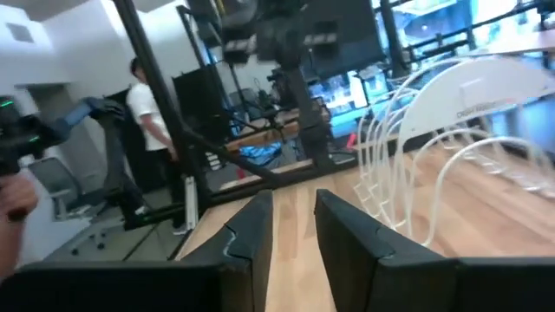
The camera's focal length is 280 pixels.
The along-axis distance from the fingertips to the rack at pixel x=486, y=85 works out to 0.215 metres.
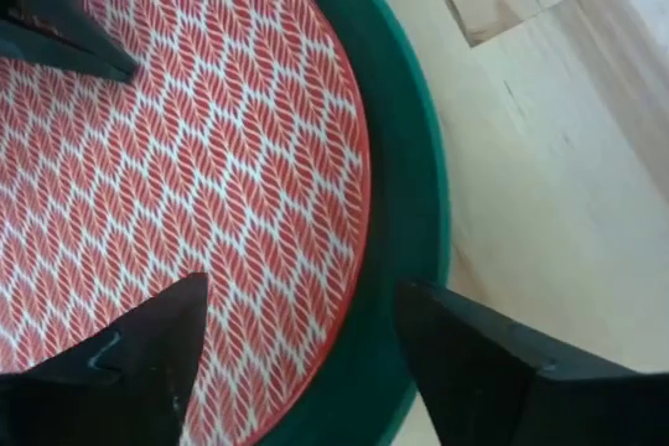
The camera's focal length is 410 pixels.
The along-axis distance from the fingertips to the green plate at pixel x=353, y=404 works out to 0.007 metres.
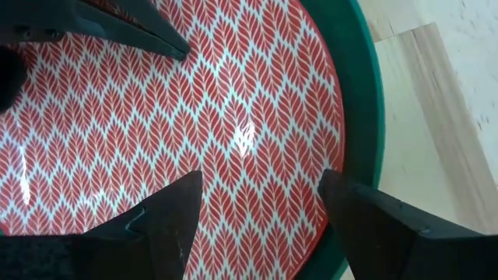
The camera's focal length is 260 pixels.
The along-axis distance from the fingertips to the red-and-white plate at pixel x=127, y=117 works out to 0.050 metres.
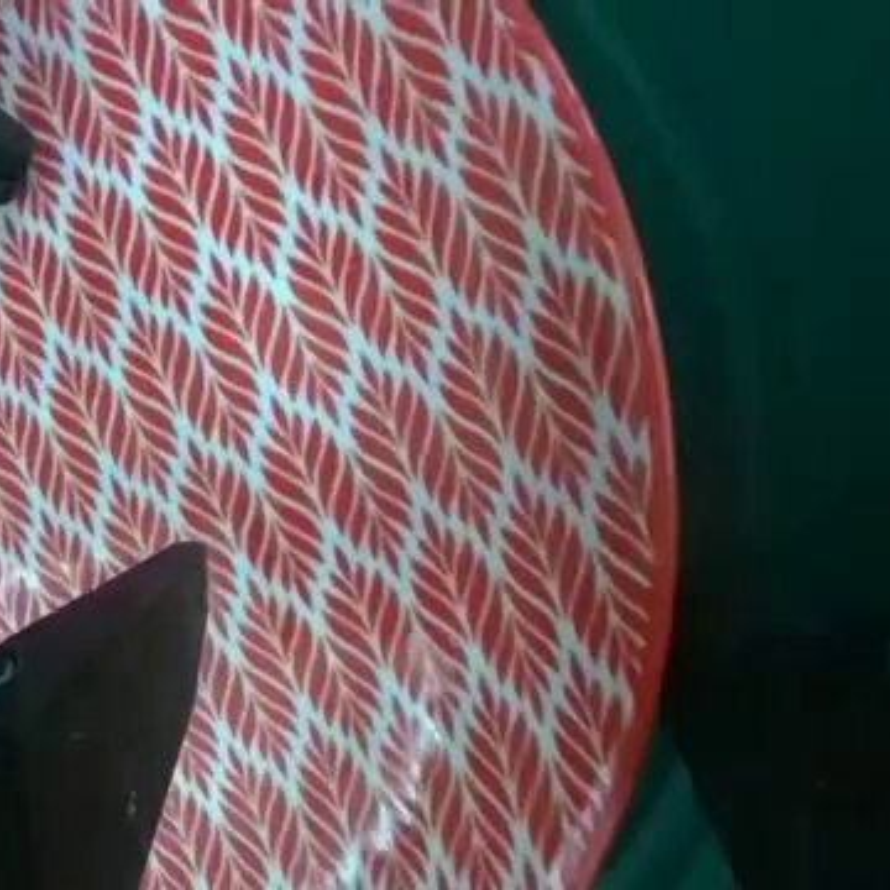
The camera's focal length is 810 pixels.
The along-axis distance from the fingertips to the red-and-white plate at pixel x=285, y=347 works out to 0.011 metres.
